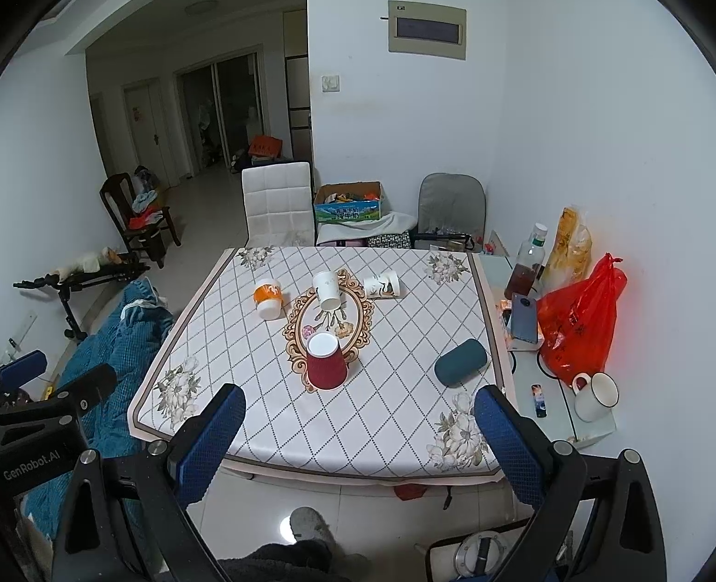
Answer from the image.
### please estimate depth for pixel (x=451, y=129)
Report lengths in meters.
approximately 1.147 m

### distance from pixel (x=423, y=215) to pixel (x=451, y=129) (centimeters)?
approximately 47.4 cm

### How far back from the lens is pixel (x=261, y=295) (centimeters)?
approximately 76.1 cm

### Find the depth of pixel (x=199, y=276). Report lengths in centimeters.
approximately 214.0 cm

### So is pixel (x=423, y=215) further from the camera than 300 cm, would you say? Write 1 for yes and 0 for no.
0

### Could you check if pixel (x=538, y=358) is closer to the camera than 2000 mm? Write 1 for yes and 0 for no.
1

